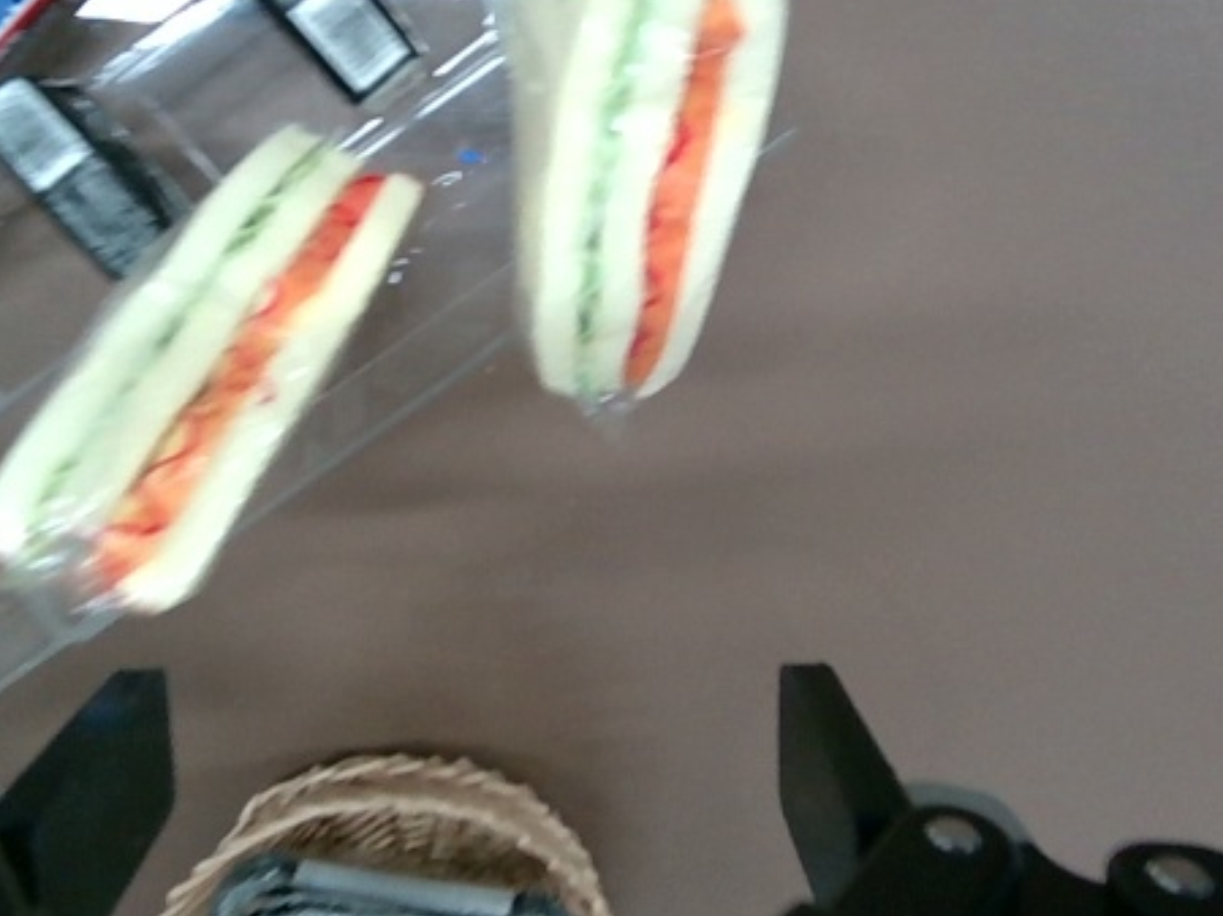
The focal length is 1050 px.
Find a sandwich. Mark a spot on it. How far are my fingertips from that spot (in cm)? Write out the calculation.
Where the fingertips would meet: at (484, 676), depth ≈ 15.5 cm
Sandwich: at (123, 485), depth ≈ 24.0 cm
Ahead = object depth - fingertip depth = 24.0 - 15.5 = 8.5 cm
Right of the fingertips ≈ -8.8 cm
Down from the fingertips ≈ -1.5 cm
Total distance = √(ahead² + right² + down²) = √(8.5² + (-8.8)² + (-1.5)²) = 12.3 cm
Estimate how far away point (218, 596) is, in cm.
49.7
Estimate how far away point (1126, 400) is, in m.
0.505
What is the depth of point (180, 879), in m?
0.517
